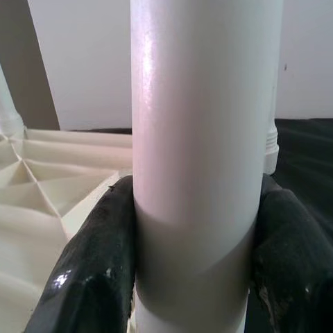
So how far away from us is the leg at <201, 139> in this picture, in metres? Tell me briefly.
0.061 m or so.
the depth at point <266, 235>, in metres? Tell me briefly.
The depth is 0.068 m.
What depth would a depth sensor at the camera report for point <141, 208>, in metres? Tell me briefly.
The camera is 0.072 m from point <141, 208>.
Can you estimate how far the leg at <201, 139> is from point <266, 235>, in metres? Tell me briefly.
My estimate is 0.029 m.
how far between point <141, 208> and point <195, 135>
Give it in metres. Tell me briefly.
About 0.024 m.
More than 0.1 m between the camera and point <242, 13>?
no
